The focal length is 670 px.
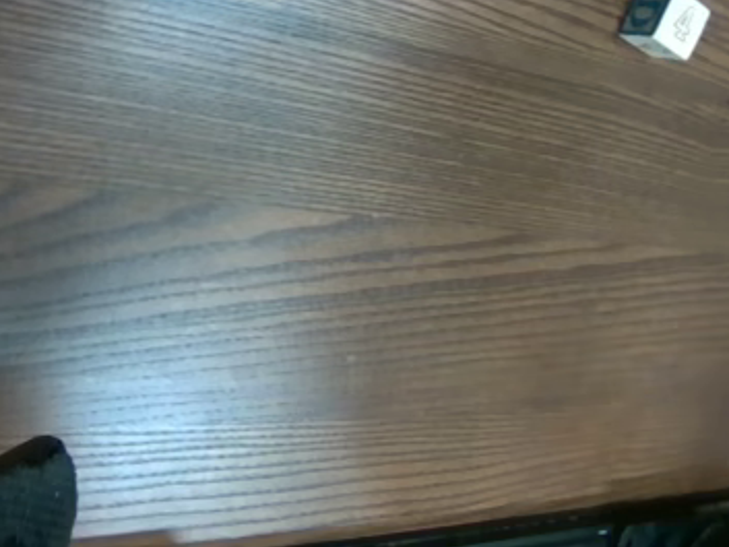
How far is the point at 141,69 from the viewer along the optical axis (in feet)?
0.951

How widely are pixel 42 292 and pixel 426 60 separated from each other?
21.0 cm

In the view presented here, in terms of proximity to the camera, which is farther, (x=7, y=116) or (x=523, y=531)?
(x=523, y=531)

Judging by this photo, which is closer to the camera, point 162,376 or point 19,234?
point 19,234

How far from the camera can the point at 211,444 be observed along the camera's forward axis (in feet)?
1.204

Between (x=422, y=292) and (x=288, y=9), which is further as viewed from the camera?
(x=422, y=292)

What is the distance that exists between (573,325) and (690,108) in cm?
15.6

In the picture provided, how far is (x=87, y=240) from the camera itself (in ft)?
1.010

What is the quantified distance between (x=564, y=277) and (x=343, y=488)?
186 mm

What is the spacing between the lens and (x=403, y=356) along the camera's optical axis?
1.282 feet

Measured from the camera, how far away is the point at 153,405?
34.7cm

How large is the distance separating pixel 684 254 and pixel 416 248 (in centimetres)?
20.5

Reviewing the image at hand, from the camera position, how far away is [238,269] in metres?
0.337

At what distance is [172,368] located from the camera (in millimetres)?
344

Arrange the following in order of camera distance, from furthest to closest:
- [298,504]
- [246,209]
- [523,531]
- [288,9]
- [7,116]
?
[523,531] > [298,504] > [246,209] > [288,9] > [7,116]

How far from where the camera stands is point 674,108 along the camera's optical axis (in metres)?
0.397

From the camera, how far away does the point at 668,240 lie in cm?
43.4

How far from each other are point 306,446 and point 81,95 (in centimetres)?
21.8

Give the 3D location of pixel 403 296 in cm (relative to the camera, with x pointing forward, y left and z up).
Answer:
(37.7, -2.3, -1.2)

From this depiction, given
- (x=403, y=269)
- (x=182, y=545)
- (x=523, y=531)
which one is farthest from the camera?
(x=523, y=531)

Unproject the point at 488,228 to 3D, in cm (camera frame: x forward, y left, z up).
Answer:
(38.0, -7.1, 2.6)

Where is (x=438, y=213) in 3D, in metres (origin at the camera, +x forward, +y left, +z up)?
(0.366, -0.041, 0.033)

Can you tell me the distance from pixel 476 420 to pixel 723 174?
0.766ft
